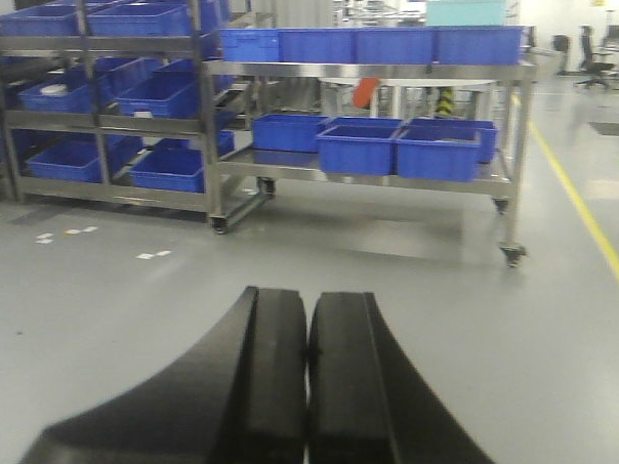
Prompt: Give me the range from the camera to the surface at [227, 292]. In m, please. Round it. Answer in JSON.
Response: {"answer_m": 2.0}

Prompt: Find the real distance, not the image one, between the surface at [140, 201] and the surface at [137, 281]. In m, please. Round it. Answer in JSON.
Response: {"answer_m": 0.7}

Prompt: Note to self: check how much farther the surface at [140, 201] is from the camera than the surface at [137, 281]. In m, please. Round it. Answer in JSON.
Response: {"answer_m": 0.5}

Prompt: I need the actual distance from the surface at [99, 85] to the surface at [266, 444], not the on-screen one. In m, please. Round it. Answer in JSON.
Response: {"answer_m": 2.9}

